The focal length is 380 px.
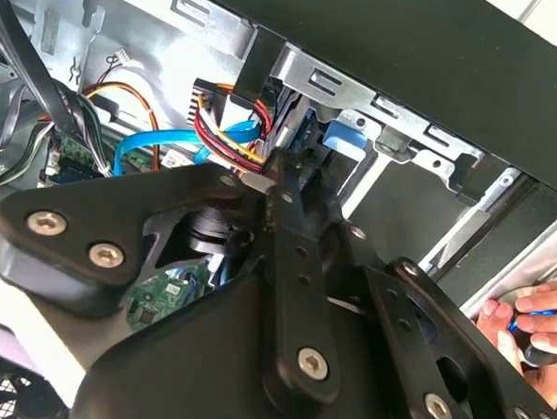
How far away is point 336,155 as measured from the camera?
153mm

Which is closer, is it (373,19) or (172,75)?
(373,19)

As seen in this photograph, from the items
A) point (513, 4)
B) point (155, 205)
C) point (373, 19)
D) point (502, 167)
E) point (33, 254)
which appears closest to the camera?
point (33, 254)

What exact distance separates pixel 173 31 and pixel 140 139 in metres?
0.130

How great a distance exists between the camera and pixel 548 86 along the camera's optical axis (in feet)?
0.381

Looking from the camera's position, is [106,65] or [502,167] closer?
[502,167]

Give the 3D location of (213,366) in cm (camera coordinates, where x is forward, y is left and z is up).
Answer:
(6.2, 1.1, -2.6)

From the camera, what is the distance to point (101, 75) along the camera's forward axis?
27.5cm

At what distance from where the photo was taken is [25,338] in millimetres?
66

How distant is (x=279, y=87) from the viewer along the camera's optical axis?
21.8cm

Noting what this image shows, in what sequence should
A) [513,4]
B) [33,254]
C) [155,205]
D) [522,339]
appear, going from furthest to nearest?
[522,339] > [513,4] > [155,205] > [33,254]

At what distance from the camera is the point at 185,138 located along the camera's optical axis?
0.643 ft

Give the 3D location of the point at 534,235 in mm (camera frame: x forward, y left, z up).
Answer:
(145, -99, -10)

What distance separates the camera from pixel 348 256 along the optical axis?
11.0cm

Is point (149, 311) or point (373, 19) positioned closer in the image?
point (373, 19)

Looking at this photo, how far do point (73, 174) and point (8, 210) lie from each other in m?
0.266

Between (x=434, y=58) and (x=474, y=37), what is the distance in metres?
0.012

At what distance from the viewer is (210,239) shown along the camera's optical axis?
108 mm

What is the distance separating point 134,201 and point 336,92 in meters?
0.075

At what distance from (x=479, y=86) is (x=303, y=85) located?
0.056 meters

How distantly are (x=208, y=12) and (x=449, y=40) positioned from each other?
2.87 inches

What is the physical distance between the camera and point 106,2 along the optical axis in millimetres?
209

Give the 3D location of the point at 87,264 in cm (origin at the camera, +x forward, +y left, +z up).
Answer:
(6.5, 3.3, -1.0)
